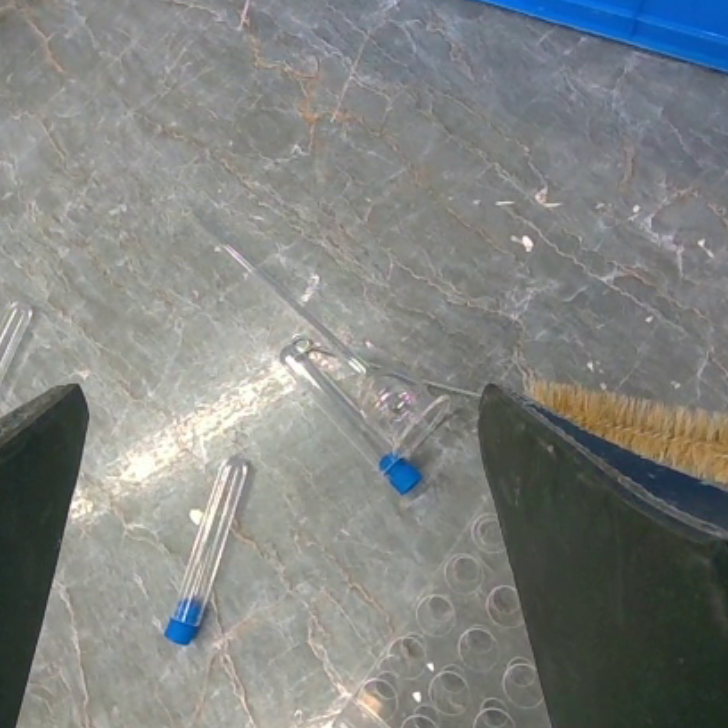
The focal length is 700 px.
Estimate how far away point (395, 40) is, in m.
0.381
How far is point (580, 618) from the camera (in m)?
0.100
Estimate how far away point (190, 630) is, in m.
0.309
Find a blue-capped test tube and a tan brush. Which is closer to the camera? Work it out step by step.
Blue-capped test tube: pixel (231, 479), depth ≈ 33.3 cm
Tan brush: pixel (714, 446), depth ≈ 26.4 cm
Comparison: 26.4 < 33.3
Closer to the camera: tan brush
